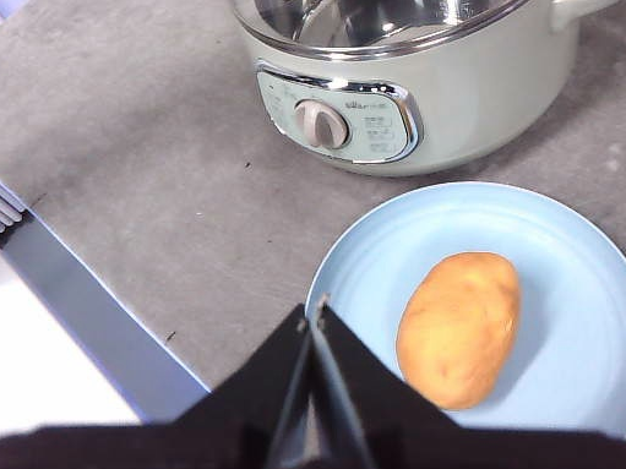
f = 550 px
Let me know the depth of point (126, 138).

Somewhere near 21.0in.

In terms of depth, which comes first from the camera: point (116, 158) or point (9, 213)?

Point (116, 158) sits closer.

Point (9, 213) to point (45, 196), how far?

It comes to 46.6in.

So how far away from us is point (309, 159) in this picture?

18.2in or so.

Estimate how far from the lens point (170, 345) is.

Roughly 16.0in.

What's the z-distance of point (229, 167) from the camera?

I'd estimate 18.9in.

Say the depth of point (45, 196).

It's about 20.6in away.

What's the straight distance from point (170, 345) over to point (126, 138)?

It's about 9.0in.

